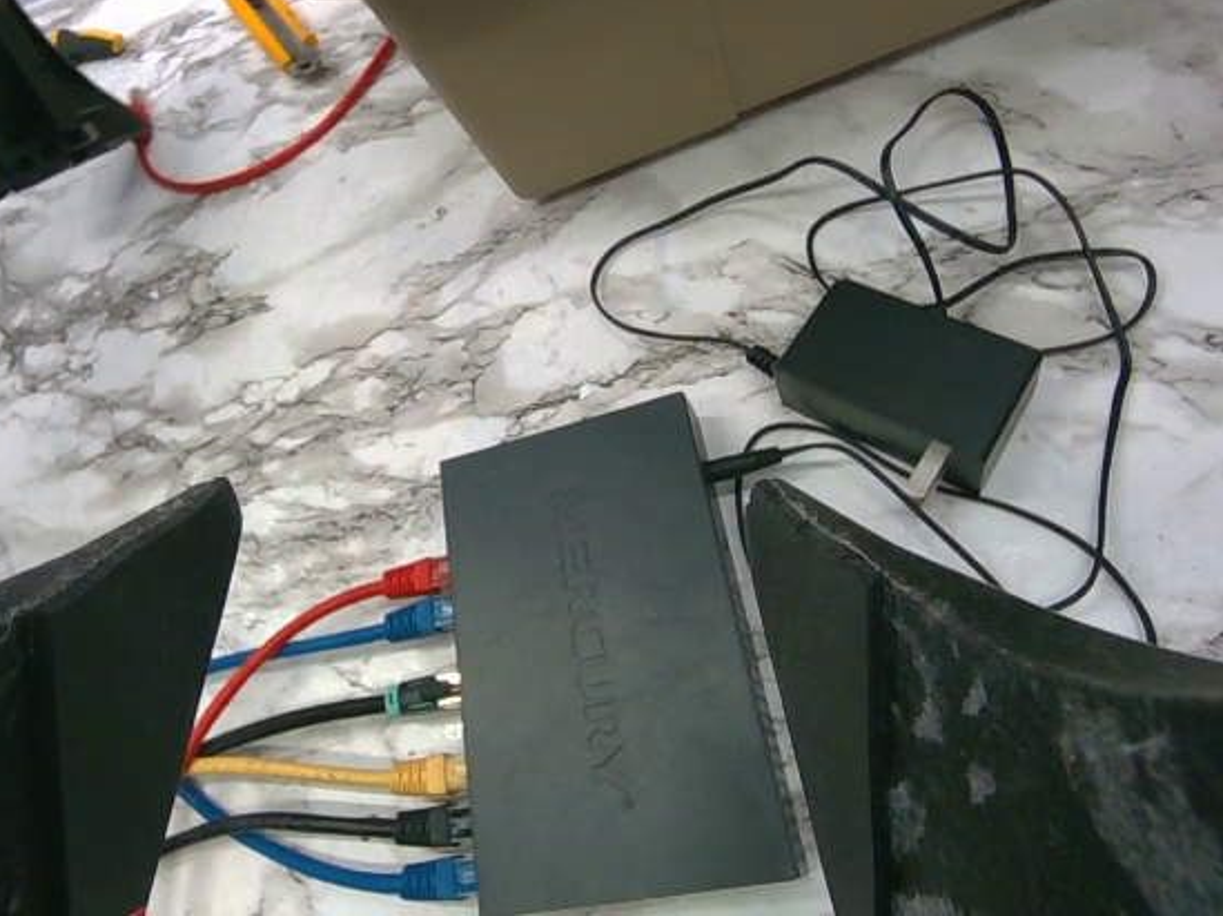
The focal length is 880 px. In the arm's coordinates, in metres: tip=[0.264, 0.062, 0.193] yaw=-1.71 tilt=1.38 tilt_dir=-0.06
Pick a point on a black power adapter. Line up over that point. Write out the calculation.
Black power adapter: at (918, 382)
Where the gripper would land: (699, 665)
Gap right in the image ≈ 0.083 m
Gap up in the image ≈ 0.080 m
Image right, in the arm's axes = (cos(yaw), sin(yaw)) = (cos(-1.71), sin(-1.71)) = (-0.139, -0.990)
Image up, in the arm's axes = (-sin(yaw), cos(yaw)) = (0.990, -0.139)
Move = gap right × image right + gap up × image up = 0.083 × (-0.139, -0.990) + 0.080 × (0.990, -0.139) = (0.068, -0.093) m
Goal = tip + move = (0.264, 0.062) + (0.068, -0.093) = (0.332, -0.031) m
Length of the move = √(0.068² + (-0.093)²) = 0.115 m
Already lined up (within 0.02 m)? 0.115 ≥ 0.02, so no
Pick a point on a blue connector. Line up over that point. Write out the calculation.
Blue connector: at (433, 881)
Where the gripper would land: (699, 665)
Gap right in the image ≈ -0.098 m
Gap up in the image ≈ -0.061 m
Image right, in the arm's axes = (cos(yaw), sin(yaw)) = (cos(-1.71), sin(-1.71)) = (-0.139, -0.990)
Image up, in the arm's axes = (-sin(yaw), cos(yaw)) = (0.990, -0.139)
Move = gap right × image right + gap up × image up = -0.098 × (-0.139, -0.990) + (-0.061) × (0.990, -0.139) = (-0.047, 0.105) m
Goal = tip + move = (0.264, 0.062) + (-0.047, 0.105) = (0.217, 0.167) m
Length of the move = √((-0.047)² + 0.105²) = 0.115 m
Already lined up (within 0.02 m)? 0.115 ≥ 0.02, so no
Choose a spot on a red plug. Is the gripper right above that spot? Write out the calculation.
Red plug: at (428, 576)
Where the gripper would land: (699, 665)
Gap right in the image ≈ -0.102 m
Gap up in the image ≈ 0.043 m
Image right, in the arm's axes = (cos(yaw), sin(yaw)) = (cos(-1.71), sin(-1.71)) = (-0.139, -0.990)
Image up, in the arm's axes = (-sin(yaw), cos(yaw)) = (0.990, -0.139)
Move = gap right × image right + gap up × image up = -0.102 × (-0.139, -0.990) + 0.043 × (0.990, -0.139) = (0.057, 0.095) m
Goal = tip + move = (0.264, 0.062) + (0.057, 0.095) = (0.321, 0.157) m
Length of the move = √(0.057² + 0.095²) = 0.111 m
Lined up (within 0.02 m)? 0.111 ≥ 0.02, so no
